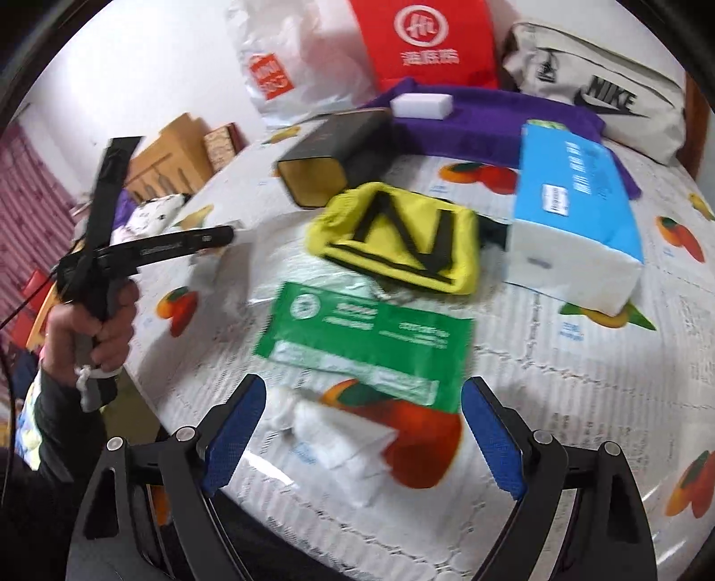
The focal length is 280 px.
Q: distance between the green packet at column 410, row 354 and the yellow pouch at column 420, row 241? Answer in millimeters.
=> Roughly 70 mm.
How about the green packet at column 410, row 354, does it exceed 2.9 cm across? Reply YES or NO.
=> YES
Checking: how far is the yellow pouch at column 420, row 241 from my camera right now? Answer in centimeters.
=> About 16.6 cm.
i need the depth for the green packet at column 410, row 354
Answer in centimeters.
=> 15.1 cm.
